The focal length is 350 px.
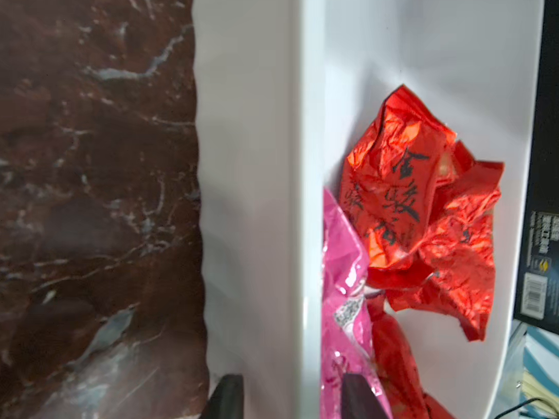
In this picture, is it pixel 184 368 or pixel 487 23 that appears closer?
pixel 184 368

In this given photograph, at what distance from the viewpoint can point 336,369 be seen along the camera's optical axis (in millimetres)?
122

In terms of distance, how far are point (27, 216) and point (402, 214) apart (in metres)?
0.132

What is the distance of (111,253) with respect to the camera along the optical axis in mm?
106

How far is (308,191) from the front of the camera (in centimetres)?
7.2

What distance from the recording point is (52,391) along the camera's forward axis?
102 mm

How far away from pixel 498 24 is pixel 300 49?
0.154 meters

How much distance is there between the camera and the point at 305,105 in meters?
0.068

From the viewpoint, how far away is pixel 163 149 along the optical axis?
0.112m

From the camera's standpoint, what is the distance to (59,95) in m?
0.092

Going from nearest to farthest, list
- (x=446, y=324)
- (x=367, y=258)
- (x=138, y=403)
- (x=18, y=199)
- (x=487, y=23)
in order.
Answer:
(x=18, y=199) < (x=138, y=403) < (x=367, y=258) < (x=487, y=23) < (x=446, y=324)

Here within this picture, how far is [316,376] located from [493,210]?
0.147 meters

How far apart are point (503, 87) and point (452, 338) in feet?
0.411

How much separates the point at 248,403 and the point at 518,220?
0.158 meters

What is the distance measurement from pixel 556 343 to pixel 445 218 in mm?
524

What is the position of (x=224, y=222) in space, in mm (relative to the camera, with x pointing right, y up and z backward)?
(-16, -4, -105)

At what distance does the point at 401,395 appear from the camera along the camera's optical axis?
5.52 inches

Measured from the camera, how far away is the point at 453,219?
156 millimetres

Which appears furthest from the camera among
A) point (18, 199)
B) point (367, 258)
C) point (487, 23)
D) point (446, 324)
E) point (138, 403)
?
point (446, 324)

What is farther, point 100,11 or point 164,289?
point 164,289

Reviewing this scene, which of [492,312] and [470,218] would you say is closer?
[470,218]

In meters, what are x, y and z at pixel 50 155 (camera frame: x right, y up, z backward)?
(-0.060, 0.014, -0.092)

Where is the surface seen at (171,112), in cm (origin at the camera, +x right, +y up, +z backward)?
(-3.5, 3.0, -11.2)
